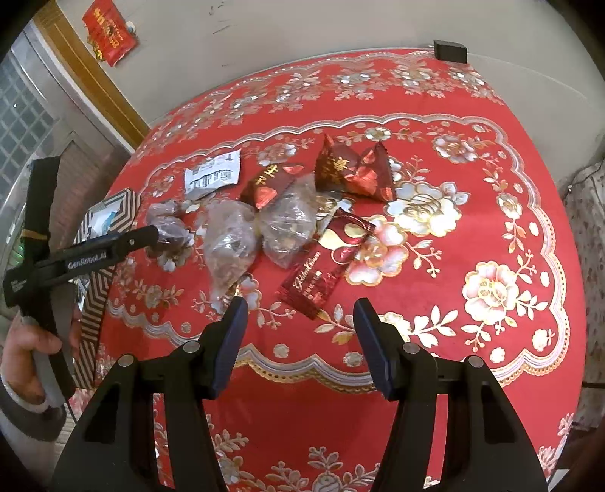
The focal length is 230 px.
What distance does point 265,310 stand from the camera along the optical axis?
0.572 feet

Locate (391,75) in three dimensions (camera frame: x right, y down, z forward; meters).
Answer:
(0.149, -0.279, 0.282)

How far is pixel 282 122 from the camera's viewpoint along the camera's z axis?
291 mm

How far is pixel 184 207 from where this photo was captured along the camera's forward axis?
272mm

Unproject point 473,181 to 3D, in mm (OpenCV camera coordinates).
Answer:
(158, -59, 162)

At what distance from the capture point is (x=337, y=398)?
0.422ft

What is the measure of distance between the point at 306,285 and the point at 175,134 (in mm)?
472

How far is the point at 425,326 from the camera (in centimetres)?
13.2

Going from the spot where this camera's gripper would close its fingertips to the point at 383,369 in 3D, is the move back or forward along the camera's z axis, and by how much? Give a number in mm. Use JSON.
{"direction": "back", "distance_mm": 60}

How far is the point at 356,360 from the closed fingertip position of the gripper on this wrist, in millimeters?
53

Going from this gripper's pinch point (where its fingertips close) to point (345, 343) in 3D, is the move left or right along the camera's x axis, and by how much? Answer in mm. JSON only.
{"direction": "right", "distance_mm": 30}

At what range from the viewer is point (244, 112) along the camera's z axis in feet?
1.151

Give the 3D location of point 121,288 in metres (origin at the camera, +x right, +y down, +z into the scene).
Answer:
(-0.247, 0.056, 0.249)

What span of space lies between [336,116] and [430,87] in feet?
0.535

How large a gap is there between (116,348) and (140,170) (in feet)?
1.256

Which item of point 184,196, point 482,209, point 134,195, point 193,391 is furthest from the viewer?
point 134,195

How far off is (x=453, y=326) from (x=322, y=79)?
1.339ft

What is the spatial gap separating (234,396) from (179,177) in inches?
12.22

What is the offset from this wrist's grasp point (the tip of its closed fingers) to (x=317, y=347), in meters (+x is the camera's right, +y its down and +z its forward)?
(0.011, 0.032, 0.020)

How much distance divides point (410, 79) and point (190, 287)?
0.417m

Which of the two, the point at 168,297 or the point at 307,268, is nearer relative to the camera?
the point at 307,268

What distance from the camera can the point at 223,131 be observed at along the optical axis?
33.8 centimetres

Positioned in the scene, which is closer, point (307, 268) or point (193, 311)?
point (307, 268)

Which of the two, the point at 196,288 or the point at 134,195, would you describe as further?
the point at 134,195

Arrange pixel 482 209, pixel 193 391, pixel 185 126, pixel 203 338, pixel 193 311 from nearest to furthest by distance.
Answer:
pixel 193 391, pixel 203 338, pixel 482 209, pixel 193 311, pixel 185 126

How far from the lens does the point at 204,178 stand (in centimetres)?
25.3

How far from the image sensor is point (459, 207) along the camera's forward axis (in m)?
0.157
